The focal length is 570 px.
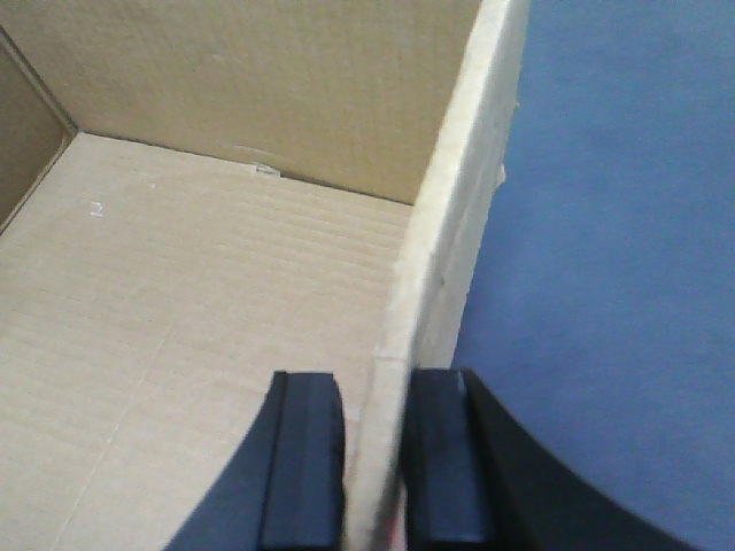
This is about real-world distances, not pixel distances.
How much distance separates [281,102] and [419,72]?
84 mm

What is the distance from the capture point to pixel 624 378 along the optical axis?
1.457ft

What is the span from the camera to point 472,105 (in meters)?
0.11

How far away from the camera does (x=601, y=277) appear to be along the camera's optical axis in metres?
0.49

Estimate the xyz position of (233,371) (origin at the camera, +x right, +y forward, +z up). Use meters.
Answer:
(-0.068, 0.294, -0.060)

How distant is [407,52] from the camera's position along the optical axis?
0.24 metres

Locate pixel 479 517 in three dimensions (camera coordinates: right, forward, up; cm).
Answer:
(1.5, 7.4, -3.4)

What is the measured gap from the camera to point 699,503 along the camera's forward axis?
0.39 meters

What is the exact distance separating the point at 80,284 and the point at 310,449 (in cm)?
29.5

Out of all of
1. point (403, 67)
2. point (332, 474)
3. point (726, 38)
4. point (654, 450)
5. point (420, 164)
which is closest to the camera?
point (332, 474)

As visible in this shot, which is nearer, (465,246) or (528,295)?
(465,246)

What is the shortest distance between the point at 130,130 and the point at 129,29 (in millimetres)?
95

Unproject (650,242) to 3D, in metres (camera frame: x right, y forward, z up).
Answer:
(0.250, 0.503, 0.012)

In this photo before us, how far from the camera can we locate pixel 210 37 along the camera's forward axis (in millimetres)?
273

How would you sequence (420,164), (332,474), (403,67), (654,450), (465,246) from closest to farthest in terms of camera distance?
(332,474) → (465,246) → (403,67) → (420,164) → (654,450)

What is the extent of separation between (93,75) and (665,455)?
455mm

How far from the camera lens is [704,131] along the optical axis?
565mm

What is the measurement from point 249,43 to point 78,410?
204 mm

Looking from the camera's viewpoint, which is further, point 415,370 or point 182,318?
point 182,318

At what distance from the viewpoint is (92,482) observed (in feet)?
0.90

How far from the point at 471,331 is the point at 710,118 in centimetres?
36.8

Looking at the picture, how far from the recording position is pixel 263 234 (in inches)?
13.15
